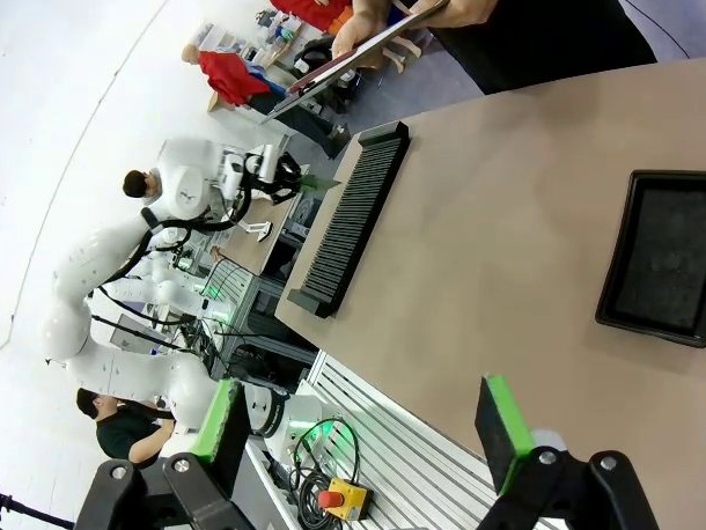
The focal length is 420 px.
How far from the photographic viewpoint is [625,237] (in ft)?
1.310

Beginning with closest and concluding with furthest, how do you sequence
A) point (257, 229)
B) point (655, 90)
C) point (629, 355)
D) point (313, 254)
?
point (629, 355)
point (655, 90)
point (313, 254)
point (257, 229)

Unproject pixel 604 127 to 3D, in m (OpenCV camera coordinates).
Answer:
(0.359, -0.196, 0.497)

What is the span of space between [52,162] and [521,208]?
207.29 inches

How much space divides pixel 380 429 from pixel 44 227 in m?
5.078

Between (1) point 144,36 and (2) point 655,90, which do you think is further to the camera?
(1) point 144,36

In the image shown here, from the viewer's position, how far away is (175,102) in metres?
4.570

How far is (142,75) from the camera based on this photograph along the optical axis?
14.038 feet

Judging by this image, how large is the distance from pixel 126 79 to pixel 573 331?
5.343 m

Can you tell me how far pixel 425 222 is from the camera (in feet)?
2.526

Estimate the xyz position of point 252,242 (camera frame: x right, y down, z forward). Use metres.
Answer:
(-0.545, -0.123, 2.226)

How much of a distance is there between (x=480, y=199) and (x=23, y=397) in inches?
198.61

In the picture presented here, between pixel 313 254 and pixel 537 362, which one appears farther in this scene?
pixel 313 254

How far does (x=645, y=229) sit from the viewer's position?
1.283ft

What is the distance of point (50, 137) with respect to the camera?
3893 mm

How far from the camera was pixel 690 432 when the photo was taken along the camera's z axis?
0.907 feet

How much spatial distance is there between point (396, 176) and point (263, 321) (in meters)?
1.723

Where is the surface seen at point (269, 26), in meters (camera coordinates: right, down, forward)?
(-1.027, -2.952, 4.494)

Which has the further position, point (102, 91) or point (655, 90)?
point (102, 91)

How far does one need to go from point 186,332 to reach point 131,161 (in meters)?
3.080

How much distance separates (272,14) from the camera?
446.3cm

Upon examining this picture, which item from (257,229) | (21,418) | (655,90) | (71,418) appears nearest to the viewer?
(655,90)

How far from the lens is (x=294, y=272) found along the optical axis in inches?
44.97
